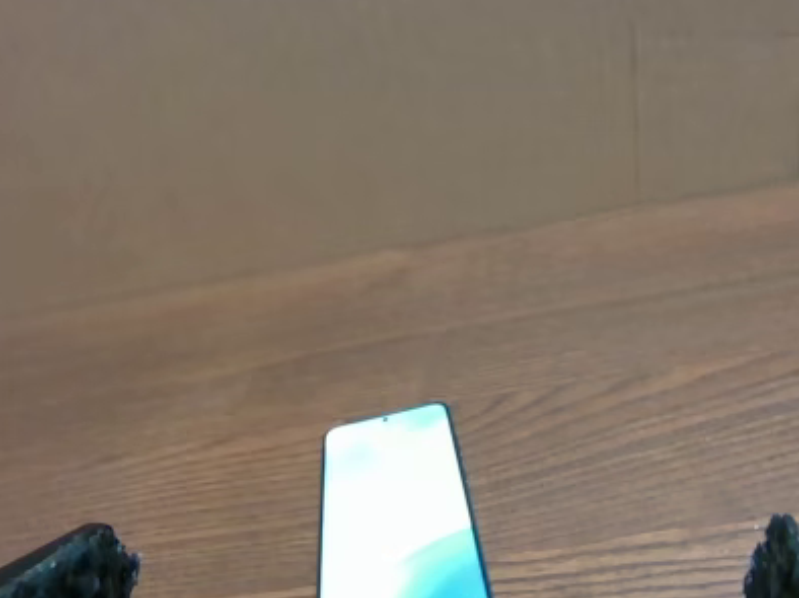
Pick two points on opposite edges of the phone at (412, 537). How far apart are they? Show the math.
True size: about 7.4 cm
Edge pixels: (319, 559), (473, 524)
Size in the image = sqrt((473 - 319)^2 + (559 - 524)^2) = 158 px
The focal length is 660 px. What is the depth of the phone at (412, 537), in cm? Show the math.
Distance = focal length * true size / size in the image = 660 * 7.4 / 158 = 30.9 cm
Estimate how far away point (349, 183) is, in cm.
60.1
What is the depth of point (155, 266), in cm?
63.9
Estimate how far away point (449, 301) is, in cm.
52.0
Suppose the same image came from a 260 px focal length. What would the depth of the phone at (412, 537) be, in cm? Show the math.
Distance = focal length * true size / size in the image = 260 * 7.4 / 158 = 12.2 cm
